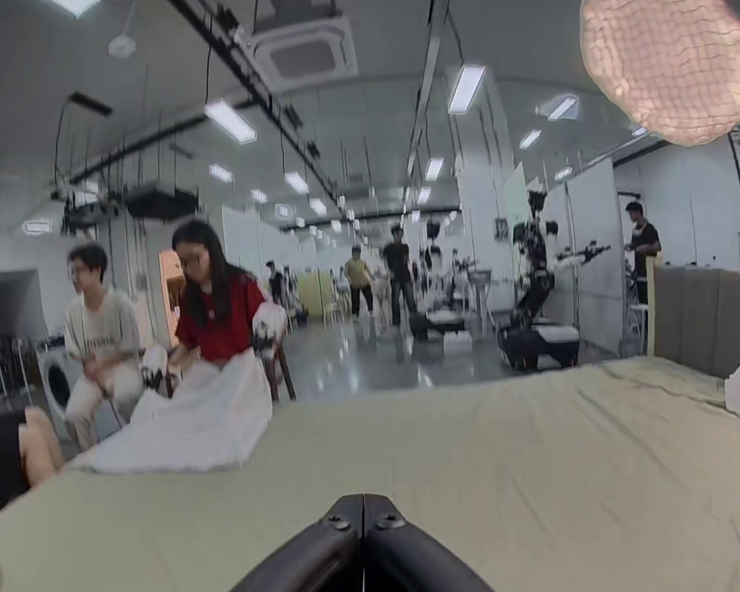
which of pixel <134, 399> and pixel <113, 252> does the camera see from farther away
Answer: pixel <113, 252>
Give me the range from the camera to pixel <447, 176>. Give it in meters.
Answer: 7.06 metres
Estimate how far from the lens pixel <280, 480> is. Give it in meters.
Answer: 0.55 metres
How far away from the viewer does pixel <97, 225> sit (meters)?
Answer: 5.77 metres
What depth would a depth sensor at the camera report for pixel <259, 164> (meters)?
Answer: 7.16 metres
In the actual world, pixel <456, 143> is how far from pixel <113, 252> (meters)?
Answer: 7.64 metres
Along the viewing direction, how far away is pixel <456, 143> (meters)?
Answer: 5.96 metres
